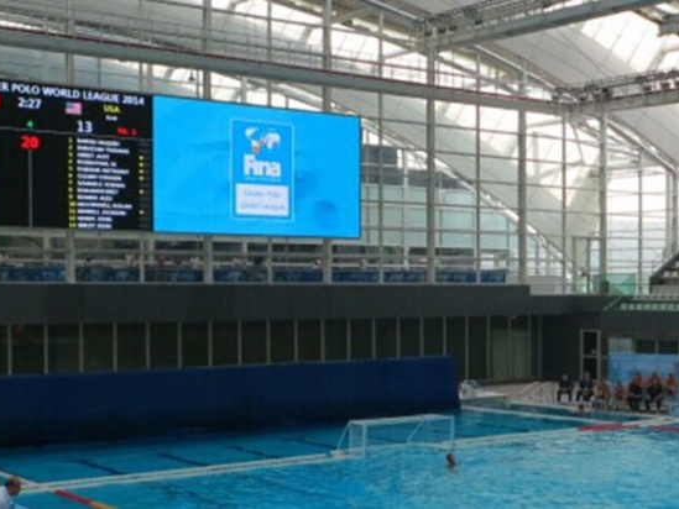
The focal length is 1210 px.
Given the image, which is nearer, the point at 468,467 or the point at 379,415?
the point at 468,467

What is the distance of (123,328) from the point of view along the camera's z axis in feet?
114

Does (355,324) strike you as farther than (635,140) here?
No

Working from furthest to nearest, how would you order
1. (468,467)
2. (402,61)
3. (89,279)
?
(402,61)
(89,279)
(468,467)

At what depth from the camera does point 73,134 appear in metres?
30.0

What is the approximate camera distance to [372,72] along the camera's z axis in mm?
41799

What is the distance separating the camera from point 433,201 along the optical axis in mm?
41420

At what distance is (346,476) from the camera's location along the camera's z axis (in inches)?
981

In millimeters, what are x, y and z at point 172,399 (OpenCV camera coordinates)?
(-4424, 3851, 31825)

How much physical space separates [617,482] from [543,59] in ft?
78.9

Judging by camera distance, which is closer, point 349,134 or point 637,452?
point 637,452

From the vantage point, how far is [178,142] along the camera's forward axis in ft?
105

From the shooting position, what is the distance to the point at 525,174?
44.2m

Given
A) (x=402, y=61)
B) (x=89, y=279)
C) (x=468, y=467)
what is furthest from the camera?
(x=402, y=61)

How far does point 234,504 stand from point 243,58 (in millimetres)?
17641

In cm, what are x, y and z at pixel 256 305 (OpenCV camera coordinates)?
(-246, 152, 3569)

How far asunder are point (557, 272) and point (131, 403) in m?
21.6

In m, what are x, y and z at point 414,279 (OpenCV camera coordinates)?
(2.61, 0.88, 41.84)

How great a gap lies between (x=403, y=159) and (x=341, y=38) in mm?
4916

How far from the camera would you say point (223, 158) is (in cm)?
3324

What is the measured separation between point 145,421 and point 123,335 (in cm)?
429

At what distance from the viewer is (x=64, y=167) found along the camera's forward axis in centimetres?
2977

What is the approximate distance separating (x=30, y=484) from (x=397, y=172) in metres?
21.9
